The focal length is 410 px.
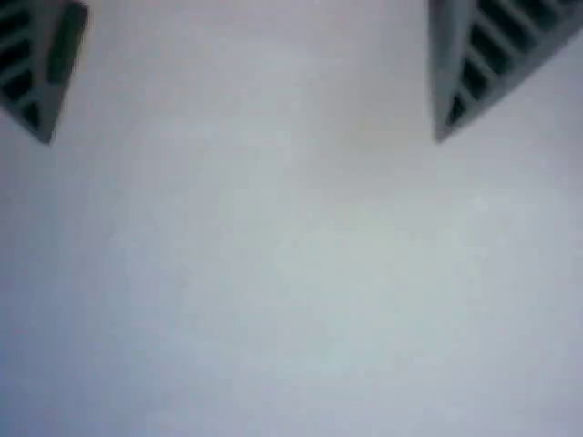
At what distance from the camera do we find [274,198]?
180mm

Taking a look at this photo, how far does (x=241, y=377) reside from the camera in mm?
155

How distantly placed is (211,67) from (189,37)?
0.060 feet

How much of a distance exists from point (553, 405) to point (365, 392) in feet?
0.285

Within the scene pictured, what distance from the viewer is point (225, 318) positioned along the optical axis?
0.160m

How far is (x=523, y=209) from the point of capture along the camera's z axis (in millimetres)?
206

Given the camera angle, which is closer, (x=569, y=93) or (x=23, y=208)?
(x=23, y=208)

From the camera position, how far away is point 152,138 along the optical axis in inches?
6.92

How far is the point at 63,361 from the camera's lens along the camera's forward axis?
14.4cm

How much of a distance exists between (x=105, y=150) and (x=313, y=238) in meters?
0.094

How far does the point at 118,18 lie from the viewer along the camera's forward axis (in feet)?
0.623

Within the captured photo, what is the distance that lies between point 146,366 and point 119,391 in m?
0.011

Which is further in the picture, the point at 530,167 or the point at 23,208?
the point at 530,167

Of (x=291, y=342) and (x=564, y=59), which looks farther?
(x=564, y=59)

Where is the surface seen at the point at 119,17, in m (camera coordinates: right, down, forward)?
(-0.074, -0.089, 0.190)

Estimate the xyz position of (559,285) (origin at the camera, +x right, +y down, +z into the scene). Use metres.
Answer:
(0.132, 0.034, 0.197)

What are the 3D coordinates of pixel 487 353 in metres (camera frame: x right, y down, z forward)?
(0.089, 0.061, 0.179)

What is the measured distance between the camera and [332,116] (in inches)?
7.85

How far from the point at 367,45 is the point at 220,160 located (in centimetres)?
10.4

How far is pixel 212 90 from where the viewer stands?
0.189m

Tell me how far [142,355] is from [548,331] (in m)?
0.176
